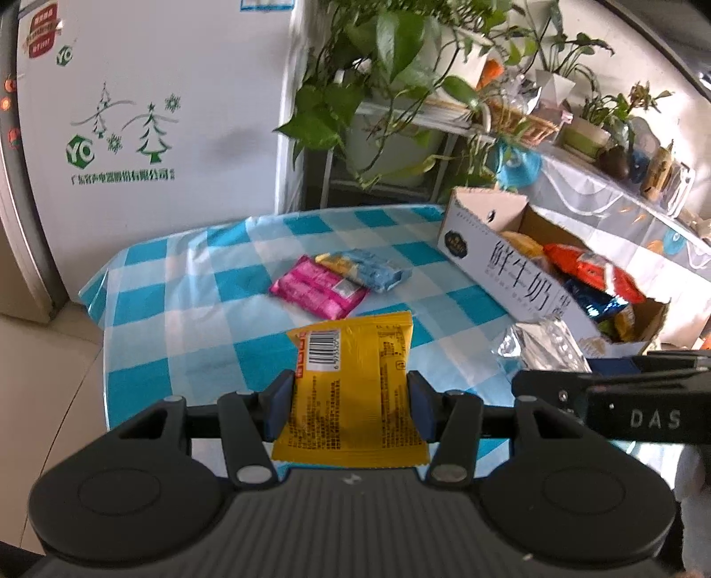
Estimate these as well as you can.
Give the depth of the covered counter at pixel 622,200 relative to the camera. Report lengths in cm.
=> 51.7 cm
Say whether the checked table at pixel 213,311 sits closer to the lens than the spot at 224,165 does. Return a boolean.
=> True
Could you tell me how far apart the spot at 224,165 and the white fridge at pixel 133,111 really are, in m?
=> 0.165 m
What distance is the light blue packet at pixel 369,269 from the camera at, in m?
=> 0.320 m
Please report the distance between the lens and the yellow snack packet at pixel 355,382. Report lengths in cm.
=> 14.1 cm
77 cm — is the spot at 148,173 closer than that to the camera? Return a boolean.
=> True
